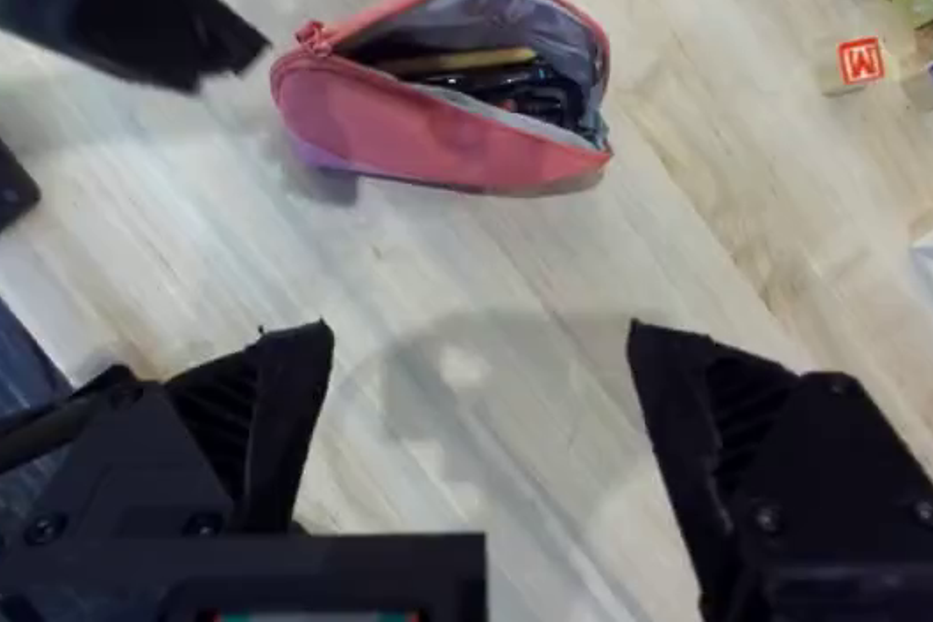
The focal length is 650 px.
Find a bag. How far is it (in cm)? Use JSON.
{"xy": [375, 124], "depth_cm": 40.7}
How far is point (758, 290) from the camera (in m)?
0.491
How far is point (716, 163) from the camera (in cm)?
48.7
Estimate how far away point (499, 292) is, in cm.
48.5
